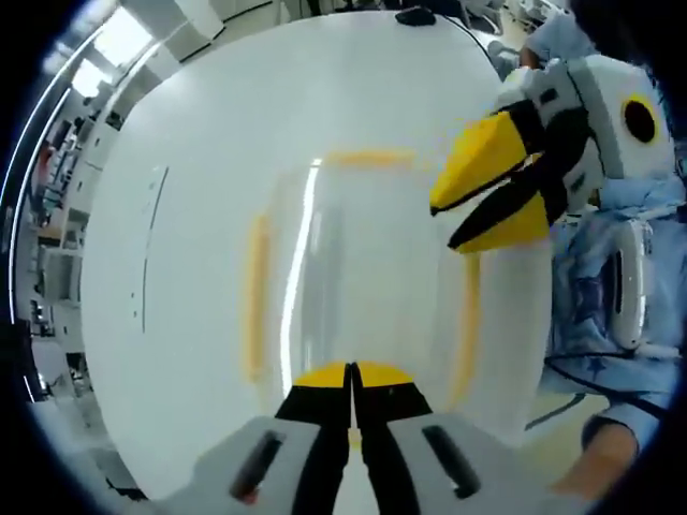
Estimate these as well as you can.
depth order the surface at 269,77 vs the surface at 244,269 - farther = surface at 269,77
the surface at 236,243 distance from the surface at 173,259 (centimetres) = 12.5
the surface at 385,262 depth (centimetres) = 20.9
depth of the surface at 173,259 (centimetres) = 25.2
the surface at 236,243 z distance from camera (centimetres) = 23.6
